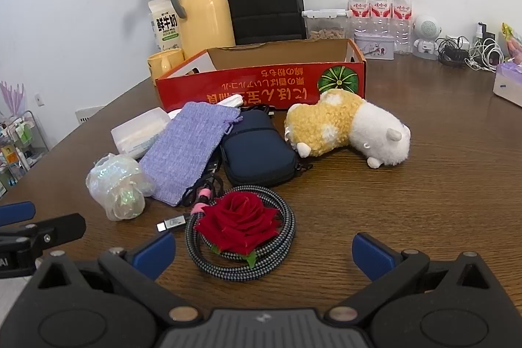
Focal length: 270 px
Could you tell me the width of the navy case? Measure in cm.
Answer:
7.2 cm
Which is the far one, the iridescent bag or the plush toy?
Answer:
the plush toy
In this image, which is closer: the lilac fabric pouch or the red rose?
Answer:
the red rose
